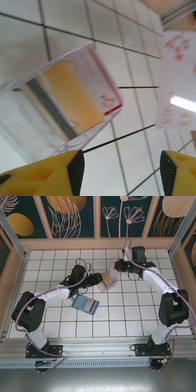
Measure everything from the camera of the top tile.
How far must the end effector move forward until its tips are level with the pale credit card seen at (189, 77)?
Estimated 6 centimetres.
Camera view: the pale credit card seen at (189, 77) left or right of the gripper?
Going by the photo, right.
